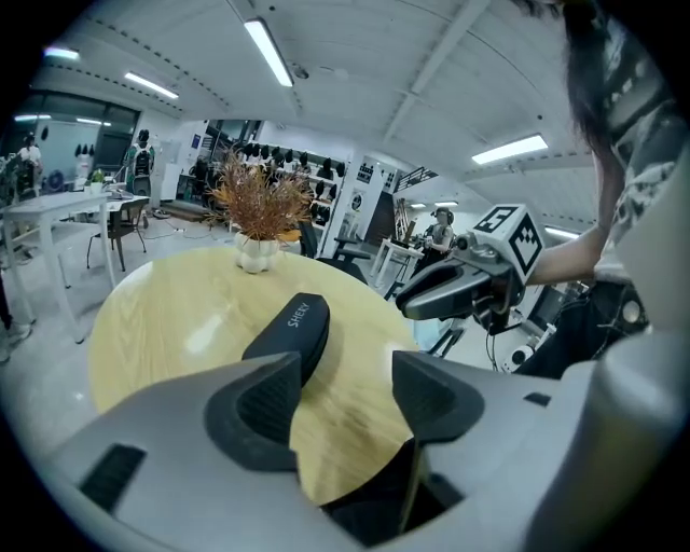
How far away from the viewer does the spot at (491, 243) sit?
15 centimeters
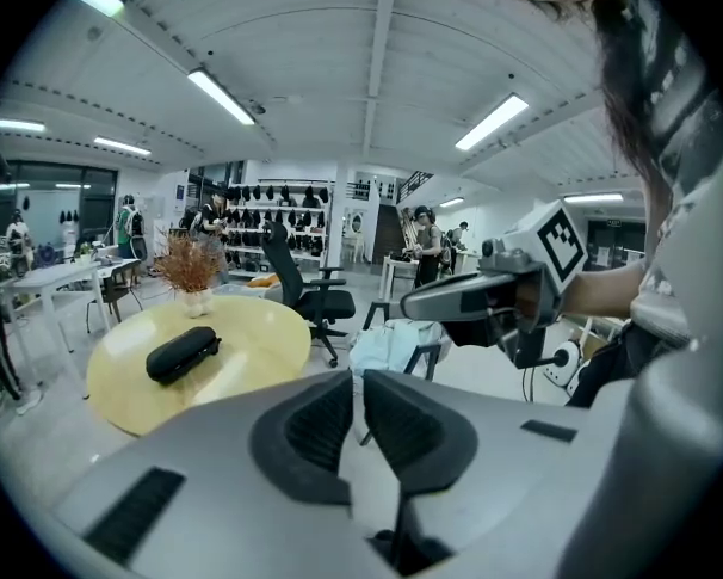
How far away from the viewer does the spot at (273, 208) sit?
274 centimeters
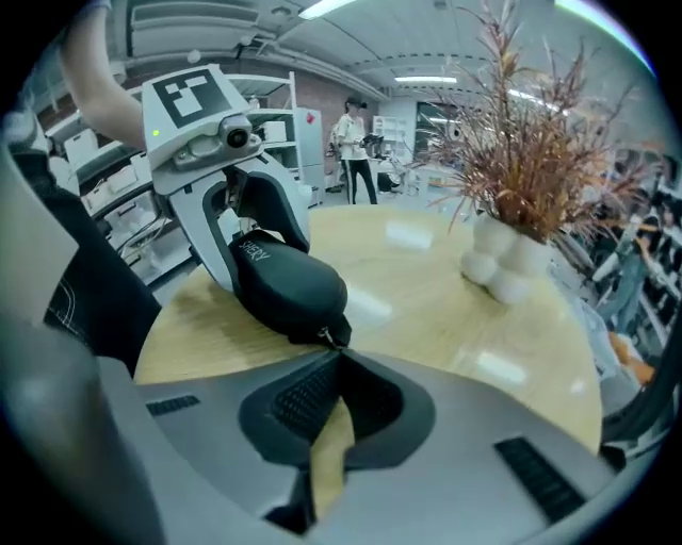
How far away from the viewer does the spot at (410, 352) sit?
11 centimeters
